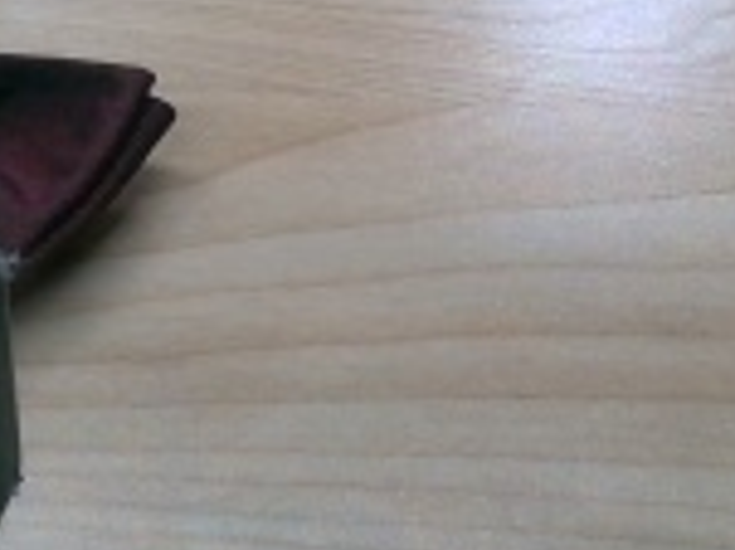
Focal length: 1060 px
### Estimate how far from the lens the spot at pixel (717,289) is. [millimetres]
Looks like 145 mm.

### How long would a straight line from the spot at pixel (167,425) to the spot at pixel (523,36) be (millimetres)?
They're about 90 mm apart.

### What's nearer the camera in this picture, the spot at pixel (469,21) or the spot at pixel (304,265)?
Pretty sure it's the spot at pixel (304,265).

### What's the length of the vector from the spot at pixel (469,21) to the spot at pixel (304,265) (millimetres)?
My estimate is 58 mm.

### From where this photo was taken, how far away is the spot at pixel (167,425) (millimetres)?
136 mm, roughly.

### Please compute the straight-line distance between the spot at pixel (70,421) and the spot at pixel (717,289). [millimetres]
They're about 88 mm apart.

